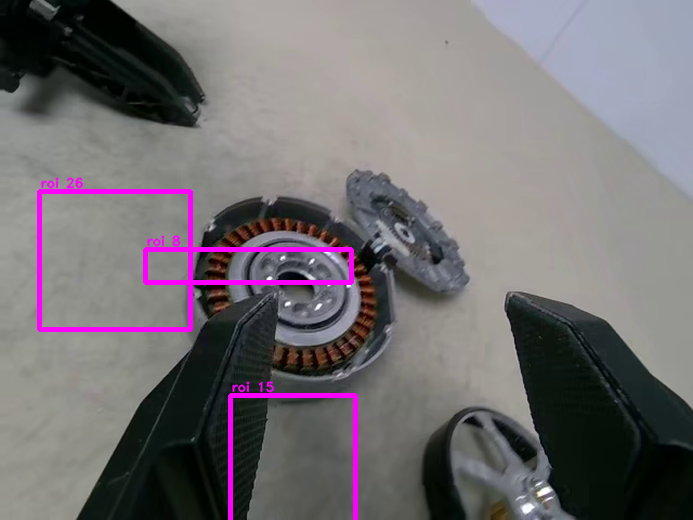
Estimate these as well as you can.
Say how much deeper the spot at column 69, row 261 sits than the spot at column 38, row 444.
41 millimeters.

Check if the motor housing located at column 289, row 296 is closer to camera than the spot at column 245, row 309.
No.

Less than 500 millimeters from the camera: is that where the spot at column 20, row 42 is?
Yes.

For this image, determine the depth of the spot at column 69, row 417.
146 millimeters.

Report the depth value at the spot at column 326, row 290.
Depth: 193 millimeters.

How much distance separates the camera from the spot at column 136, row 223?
The depth is 203 millimeters.

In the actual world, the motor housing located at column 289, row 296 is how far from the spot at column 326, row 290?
That's roughly 17 millimeters.

